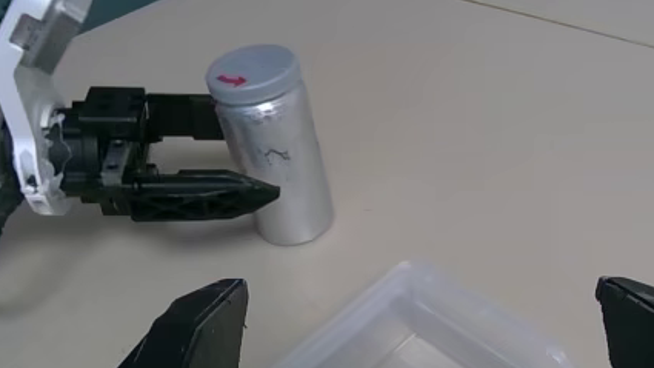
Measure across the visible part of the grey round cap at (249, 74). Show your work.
Actual size: about 5.0 cm
Edges: (208, 85), (298, 62)
Apparent size = sqrt((298 - 208)^2 + (85 - 62)^2) = 93 px
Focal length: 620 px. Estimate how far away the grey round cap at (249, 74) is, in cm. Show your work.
Distance = focal length * actual size / apparent size = 620 * 5.0 / 93 = 33.3 cm
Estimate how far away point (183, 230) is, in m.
0.421
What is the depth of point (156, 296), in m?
0.378
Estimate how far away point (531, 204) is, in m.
0.388
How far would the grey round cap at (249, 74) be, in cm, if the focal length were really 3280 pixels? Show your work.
Distance = focal length * actual size / apparent size = 3280 * 5.0 / 93 = 176.3 cm
